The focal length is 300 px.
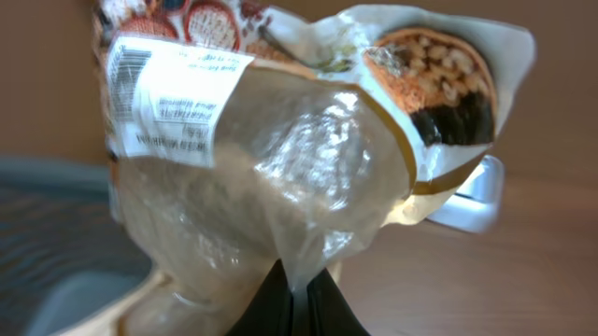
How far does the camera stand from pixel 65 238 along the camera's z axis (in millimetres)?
519

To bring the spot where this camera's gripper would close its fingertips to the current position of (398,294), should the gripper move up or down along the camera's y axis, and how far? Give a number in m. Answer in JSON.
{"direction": "down", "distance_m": 0.166}

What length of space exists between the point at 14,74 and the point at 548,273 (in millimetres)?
1042

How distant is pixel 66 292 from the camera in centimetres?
45.4

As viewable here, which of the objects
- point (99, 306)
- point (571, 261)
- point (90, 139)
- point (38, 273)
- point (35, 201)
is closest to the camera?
point (99, 306)

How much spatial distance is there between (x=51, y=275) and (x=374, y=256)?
0.521 meters

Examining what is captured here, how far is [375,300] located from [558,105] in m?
0.465

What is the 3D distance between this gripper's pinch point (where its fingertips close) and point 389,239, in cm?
47.5

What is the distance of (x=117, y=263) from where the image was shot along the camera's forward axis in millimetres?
493

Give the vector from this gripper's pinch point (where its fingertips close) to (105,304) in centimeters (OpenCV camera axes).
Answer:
(-29.0, 16.8, 35.1)

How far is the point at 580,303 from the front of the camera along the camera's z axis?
47.3 centimetres

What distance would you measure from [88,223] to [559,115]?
0.855 metres

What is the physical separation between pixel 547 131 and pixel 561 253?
0.215 meters

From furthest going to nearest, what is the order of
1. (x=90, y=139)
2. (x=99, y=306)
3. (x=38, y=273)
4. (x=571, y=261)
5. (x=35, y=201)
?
(x=90, y=139), (x=35, y=201), (x=571, y=261), (x=38, y=273), (x=99, y=306)

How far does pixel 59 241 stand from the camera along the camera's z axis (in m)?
0.514

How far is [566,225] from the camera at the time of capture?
552 mm

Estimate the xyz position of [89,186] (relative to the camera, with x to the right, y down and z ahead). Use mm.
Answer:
(-408, 33, 580)

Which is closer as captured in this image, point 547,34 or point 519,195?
point 547,34

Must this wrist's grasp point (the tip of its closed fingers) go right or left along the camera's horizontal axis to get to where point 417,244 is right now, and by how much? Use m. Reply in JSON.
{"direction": "right", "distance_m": 0.205}

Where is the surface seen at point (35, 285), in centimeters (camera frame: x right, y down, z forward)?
(-41.0, 18.0, 46.5)

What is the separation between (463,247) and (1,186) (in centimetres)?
86.3

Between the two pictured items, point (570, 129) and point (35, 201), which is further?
point (35, 201)

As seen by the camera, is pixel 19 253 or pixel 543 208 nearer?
pixel 19 253

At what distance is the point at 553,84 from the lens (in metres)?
0.529

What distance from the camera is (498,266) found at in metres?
0.506

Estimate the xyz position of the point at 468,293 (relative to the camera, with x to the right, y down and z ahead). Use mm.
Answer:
(268, 199, 481)

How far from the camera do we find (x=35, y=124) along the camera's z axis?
59.8 cm
